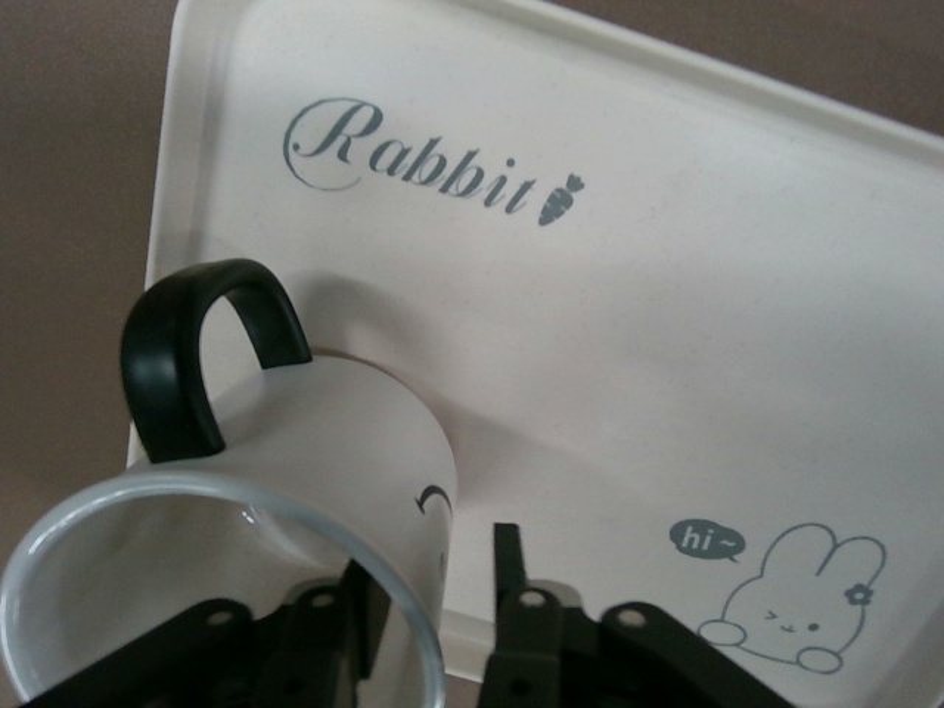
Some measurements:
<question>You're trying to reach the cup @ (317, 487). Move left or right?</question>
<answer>Left.</answer>
